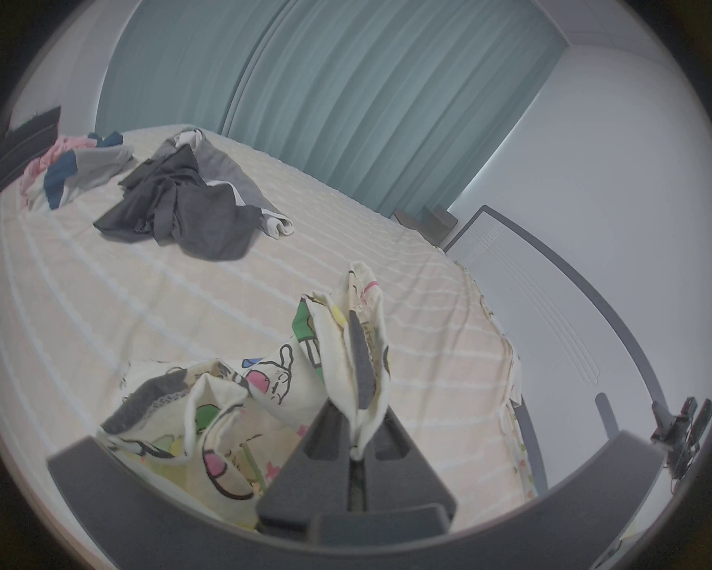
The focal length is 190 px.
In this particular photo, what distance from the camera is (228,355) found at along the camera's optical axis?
213mm

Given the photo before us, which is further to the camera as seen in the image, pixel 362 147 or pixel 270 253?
pixel 362 147

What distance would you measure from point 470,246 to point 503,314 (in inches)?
19.97

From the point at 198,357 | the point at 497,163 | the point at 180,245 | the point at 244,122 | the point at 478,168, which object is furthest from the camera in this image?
the point at 478,168

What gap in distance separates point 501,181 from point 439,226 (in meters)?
0.54

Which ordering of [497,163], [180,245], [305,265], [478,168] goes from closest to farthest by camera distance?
[180,245] → [305,265] → [497,163] → [478,168]

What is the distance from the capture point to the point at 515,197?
849 millimetres

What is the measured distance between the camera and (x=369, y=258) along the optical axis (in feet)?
2.02

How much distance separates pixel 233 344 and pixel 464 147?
5.664ft

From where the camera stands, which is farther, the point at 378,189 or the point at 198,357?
the point at 378,189

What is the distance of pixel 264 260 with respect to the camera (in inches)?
14.47

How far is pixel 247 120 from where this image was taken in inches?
35.61

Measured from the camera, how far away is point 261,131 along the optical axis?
97.2 cm

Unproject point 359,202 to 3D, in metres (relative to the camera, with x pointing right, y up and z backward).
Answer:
(0.031, 0.627, -1.383)

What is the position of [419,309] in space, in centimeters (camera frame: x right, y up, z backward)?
(18.1, -6.8, -52.3)

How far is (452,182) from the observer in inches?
51.89

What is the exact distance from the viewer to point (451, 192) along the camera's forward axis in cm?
136.5

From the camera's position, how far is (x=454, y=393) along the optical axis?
34.1 cm

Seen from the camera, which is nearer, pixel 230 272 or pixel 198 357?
pixel 198 357

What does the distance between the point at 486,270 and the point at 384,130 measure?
106.4 centimetres

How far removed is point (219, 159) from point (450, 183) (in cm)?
152.2

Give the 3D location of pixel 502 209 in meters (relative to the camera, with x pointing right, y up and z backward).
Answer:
(0.872, 0.450, -0.924)

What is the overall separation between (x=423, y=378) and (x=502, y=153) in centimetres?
163.5
